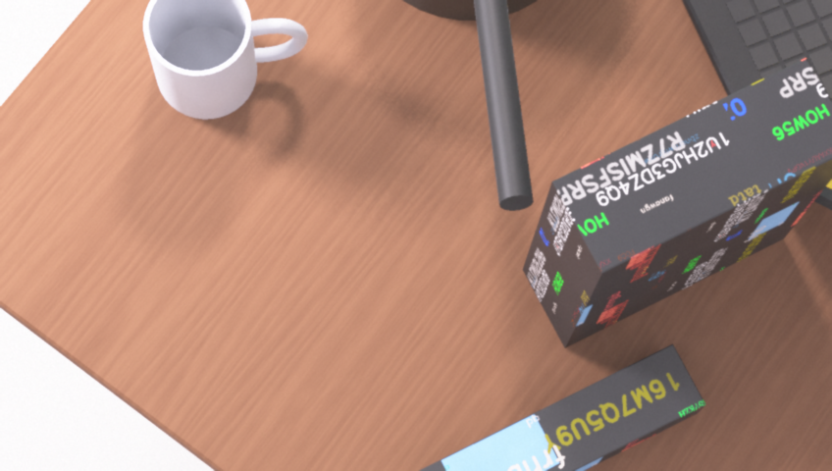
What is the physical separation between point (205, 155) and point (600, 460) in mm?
343

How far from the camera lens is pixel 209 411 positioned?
1.360 meters

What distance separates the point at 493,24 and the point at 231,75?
0.177 m

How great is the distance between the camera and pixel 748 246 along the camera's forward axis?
4.446 feet

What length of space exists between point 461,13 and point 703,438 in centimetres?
33.9

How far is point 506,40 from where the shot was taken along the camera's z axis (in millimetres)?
1326

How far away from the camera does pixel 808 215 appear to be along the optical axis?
1408 millimetres

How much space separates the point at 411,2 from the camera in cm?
143.3

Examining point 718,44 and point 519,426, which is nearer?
point 519,426

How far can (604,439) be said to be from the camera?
1327mm

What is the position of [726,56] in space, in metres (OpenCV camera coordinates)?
(0.218, -0.126, 1.424)

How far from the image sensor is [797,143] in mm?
1195

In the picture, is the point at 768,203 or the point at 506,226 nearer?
the point at 768,203

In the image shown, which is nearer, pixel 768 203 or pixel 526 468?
pixel 768 203

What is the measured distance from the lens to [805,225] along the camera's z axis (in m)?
1.406

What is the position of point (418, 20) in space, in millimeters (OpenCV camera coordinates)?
(2, -152, 1437)

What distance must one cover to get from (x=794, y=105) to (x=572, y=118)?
0.248 metres
